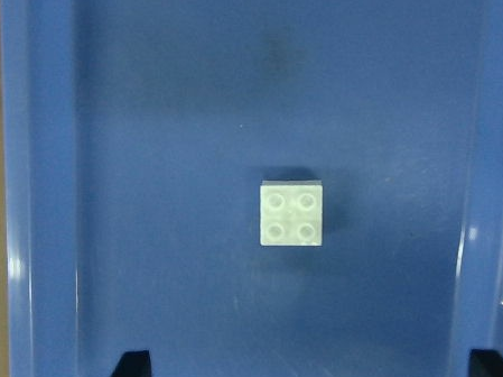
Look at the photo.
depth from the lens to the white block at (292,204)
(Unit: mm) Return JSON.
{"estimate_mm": 298}
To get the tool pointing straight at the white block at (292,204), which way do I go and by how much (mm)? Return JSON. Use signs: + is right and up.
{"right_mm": 0, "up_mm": 23}
